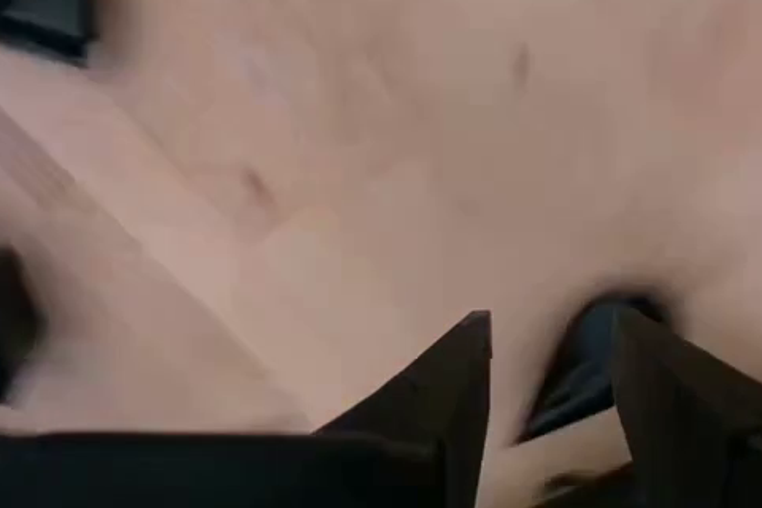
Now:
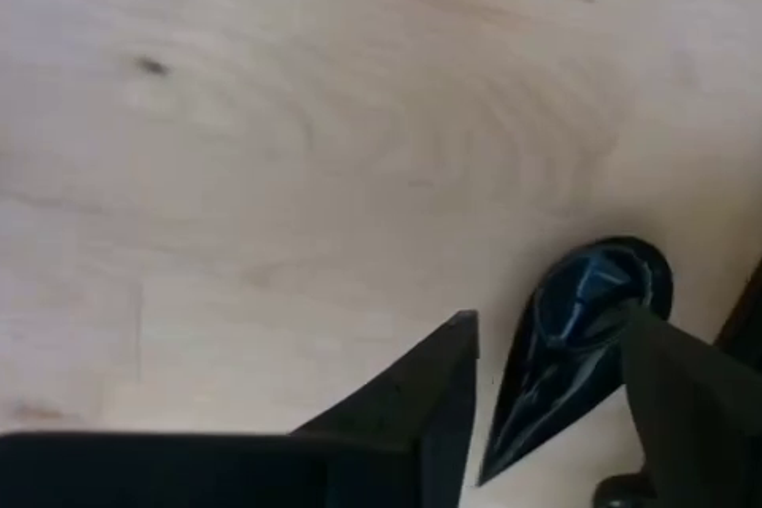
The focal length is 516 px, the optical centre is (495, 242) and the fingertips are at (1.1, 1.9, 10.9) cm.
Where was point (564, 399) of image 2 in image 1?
[578, 399]
